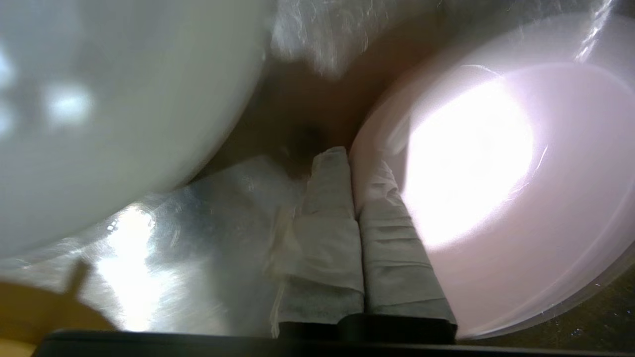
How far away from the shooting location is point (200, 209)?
13.2 centimetres

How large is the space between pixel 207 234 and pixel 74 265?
0.157ft

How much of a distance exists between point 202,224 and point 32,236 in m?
0.054

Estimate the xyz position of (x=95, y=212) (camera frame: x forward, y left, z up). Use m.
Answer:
(0.114, 0.080, -0.012)

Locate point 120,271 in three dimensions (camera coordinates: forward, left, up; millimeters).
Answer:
(125, 78, -36)

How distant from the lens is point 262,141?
5.02 inches

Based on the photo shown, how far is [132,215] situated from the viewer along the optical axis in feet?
0.396

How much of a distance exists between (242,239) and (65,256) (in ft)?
0.208

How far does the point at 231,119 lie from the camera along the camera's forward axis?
0.119 meters

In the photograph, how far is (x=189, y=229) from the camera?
0.131 m

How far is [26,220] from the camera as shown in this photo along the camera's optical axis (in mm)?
104

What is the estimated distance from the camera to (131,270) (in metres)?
0.127

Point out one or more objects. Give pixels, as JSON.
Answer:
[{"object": "pink bowl", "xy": [496, 198]}, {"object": "white bowl", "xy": [99, 124]}]

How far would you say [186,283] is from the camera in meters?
0.136
